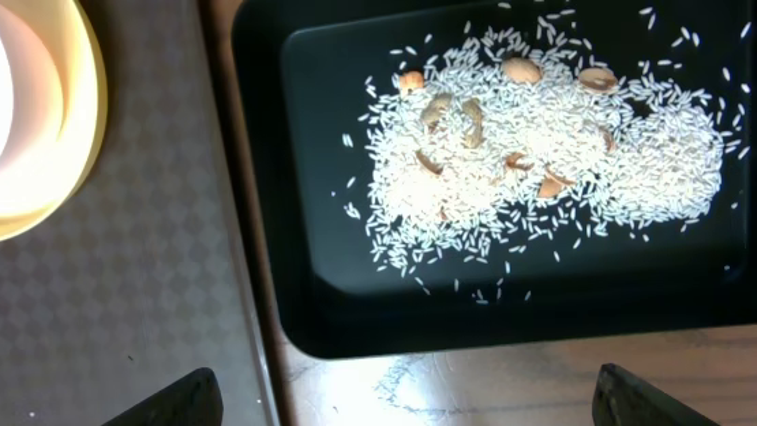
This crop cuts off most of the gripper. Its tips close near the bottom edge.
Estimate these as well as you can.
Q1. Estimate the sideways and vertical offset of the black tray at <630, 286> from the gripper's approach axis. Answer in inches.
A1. right 5.3 inches, then down 2.3 inches

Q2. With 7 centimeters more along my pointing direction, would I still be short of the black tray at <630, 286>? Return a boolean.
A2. true

